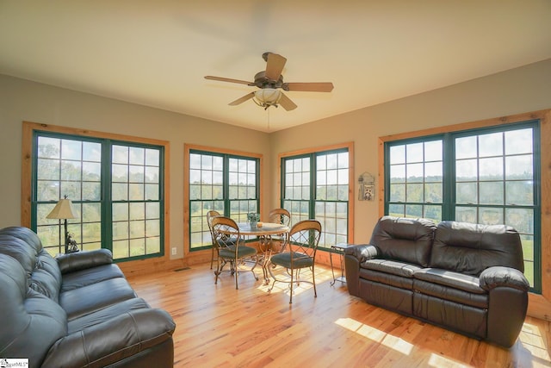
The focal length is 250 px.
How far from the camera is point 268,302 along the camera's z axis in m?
3.25

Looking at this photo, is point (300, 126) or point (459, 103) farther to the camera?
point (300, 126)

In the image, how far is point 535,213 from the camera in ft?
9.67

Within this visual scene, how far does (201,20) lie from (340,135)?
3.30 meters

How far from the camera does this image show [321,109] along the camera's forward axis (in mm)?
4641

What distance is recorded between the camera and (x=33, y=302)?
1418 millimetres

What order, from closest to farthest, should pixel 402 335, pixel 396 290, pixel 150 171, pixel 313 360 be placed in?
pixel 313 360, pixel 402 335, pixel 396 290, pixel 150 171

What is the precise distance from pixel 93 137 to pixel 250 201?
3.25 metres

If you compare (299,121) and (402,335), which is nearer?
(402,335)

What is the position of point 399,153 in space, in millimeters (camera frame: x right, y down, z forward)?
(2047, -499, 4172)

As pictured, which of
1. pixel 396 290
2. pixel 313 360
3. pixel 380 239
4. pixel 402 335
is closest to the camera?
pixel 313 360

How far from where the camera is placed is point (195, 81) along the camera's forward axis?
11.3ft

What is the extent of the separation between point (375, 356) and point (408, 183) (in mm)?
2702

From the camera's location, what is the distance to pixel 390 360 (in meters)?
2.13

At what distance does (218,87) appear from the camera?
3652mm

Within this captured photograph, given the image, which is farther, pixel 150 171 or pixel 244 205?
pixel 244 205

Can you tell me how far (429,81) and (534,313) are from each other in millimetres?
3065

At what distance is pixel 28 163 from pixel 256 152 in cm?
393

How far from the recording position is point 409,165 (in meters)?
4.04

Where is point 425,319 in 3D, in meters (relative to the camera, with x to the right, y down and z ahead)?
(1.65, 1.49, 2.77)

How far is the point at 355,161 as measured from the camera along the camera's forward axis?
4637 millimetres

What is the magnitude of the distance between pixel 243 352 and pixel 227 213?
3451 millimetres

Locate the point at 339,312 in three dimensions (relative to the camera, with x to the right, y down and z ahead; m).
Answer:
(0.76, 1.52, 2.99)
